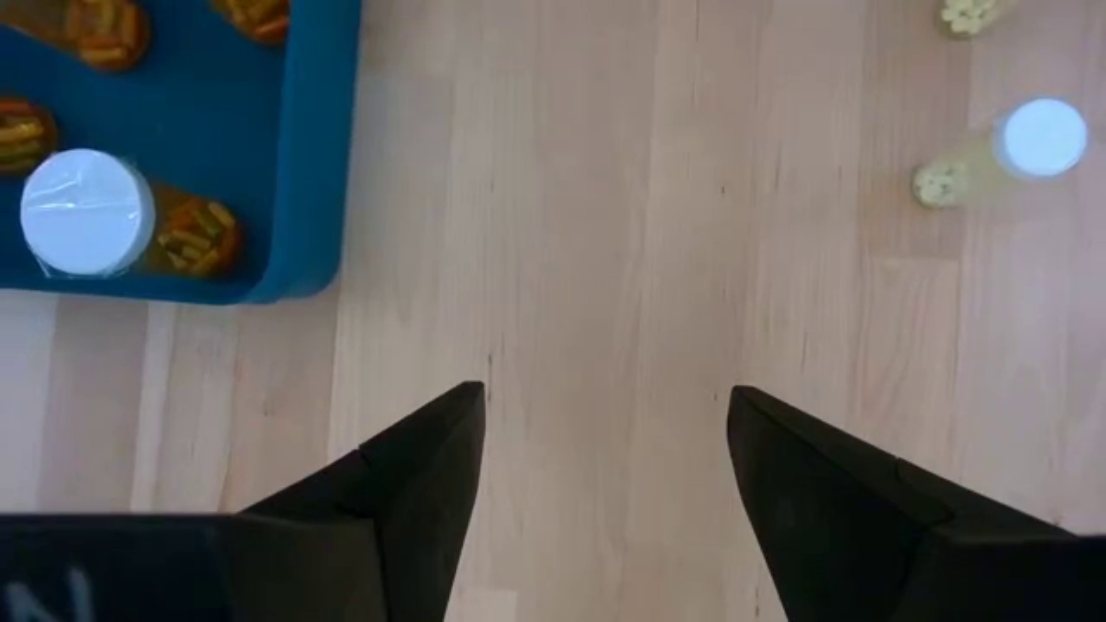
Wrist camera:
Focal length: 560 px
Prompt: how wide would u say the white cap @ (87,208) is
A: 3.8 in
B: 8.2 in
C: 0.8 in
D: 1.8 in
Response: D

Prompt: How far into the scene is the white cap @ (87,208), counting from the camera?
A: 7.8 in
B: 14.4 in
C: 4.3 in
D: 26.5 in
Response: A

